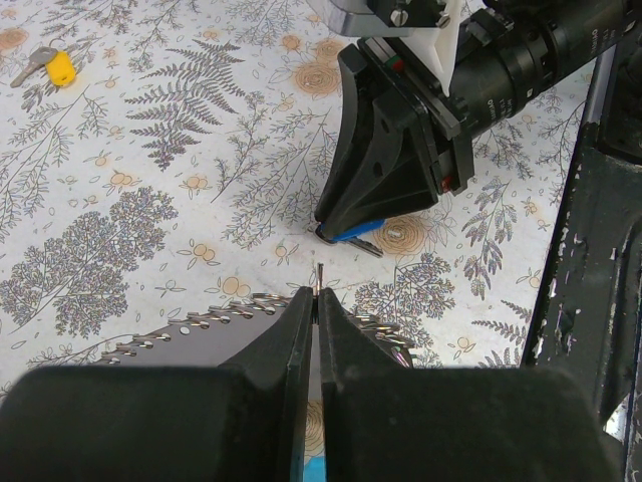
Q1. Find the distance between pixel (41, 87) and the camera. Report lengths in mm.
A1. 344 mm

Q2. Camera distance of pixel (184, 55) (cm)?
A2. 36.8 cm

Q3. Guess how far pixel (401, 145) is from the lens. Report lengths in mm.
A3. 191 mm

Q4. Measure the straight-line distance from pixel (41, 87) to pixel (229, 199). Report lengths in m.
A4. 0.213 m

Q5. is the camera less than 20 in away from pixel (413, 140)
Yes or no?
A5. yes

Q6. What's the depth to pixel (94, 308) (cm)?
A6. 25.8 cm

